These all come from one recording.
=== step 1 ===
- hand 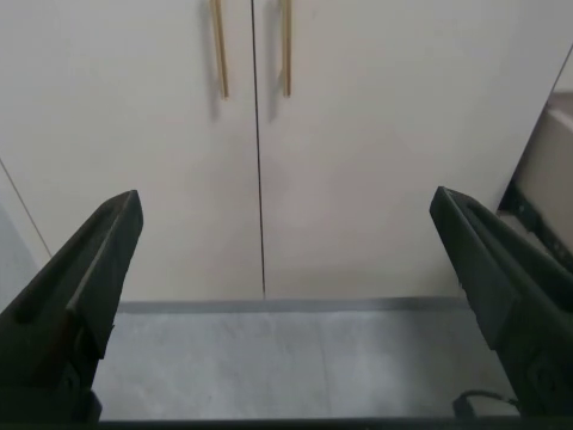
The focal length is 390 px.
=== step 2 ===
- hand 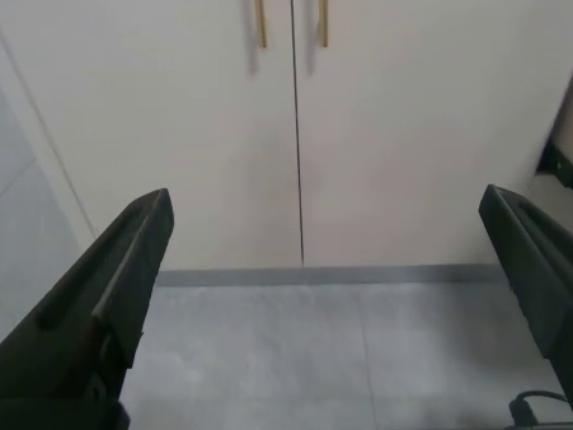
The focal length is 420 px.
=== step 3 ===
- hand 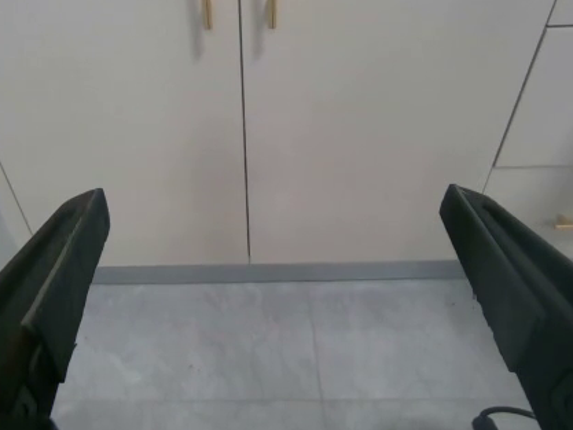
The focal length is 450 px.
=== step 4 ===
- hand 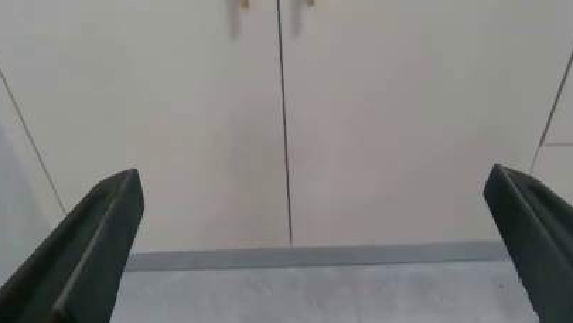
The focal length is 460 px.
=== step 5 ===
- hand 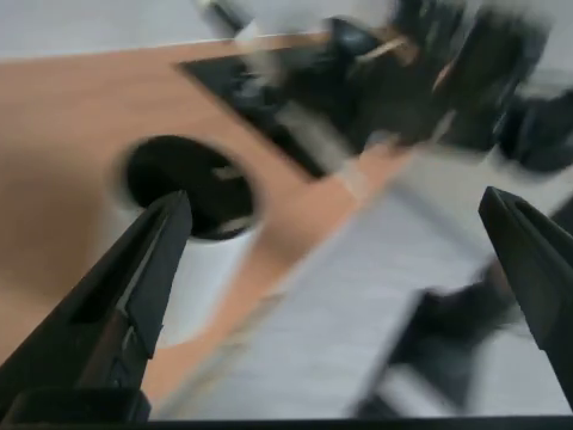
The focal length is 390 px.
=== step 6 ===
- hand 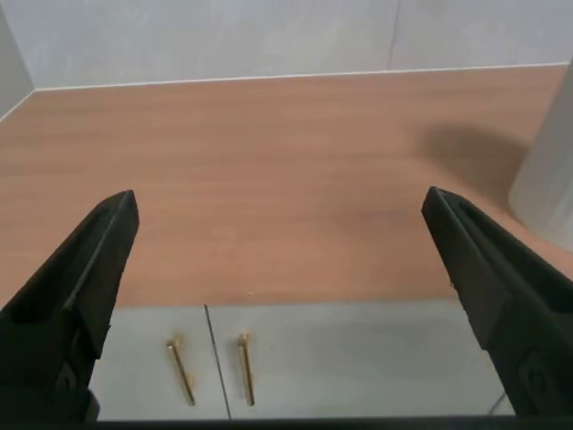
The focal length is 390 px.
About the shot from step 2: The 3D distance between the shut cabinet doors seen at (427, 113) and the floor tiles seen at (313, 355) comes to 51.6cm.
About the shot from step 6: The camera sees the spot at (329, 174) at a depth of 55.0cm.
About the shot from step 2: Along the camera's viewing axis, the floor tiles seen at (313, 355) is 83.8cm out.
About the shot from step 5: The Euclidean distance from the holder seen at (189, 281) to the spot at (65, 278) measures 17.7cm.
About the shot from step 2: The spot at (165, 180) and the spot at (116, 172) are 8.4cm apart.
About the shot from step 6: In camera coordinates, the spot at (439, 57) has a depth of 84.3cm.
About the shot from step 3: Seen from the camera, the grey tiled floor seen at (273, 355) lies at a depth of 86.2cm.
